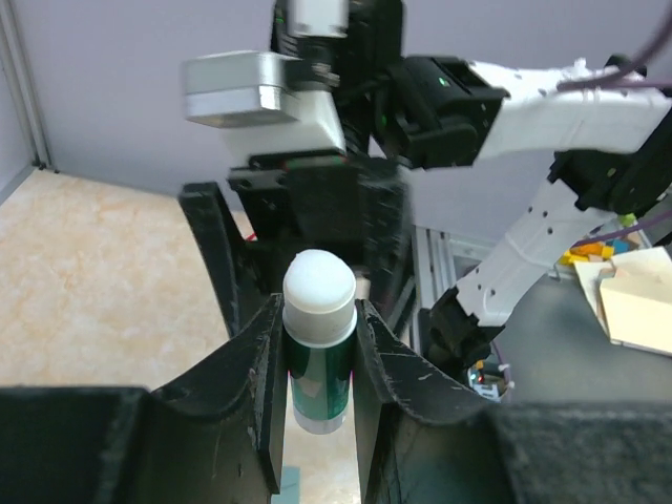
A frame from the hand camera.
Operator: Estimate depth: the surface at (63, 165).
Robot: 0.88 metres
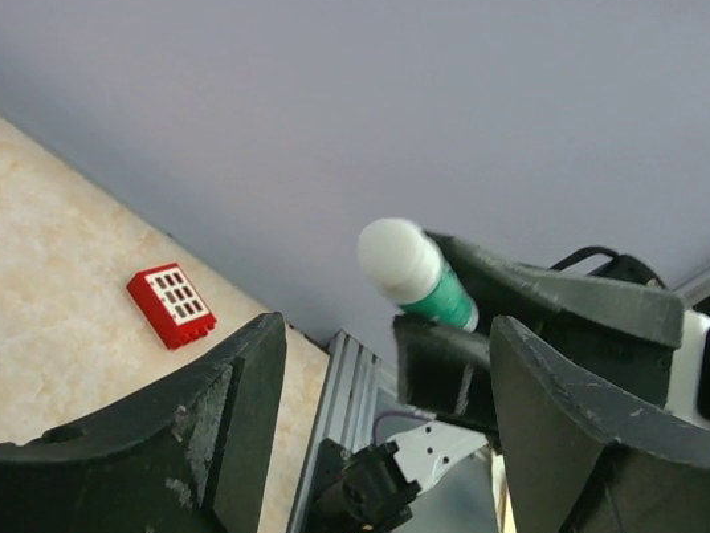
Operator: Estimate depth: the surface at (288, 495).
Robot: 0.69 metres
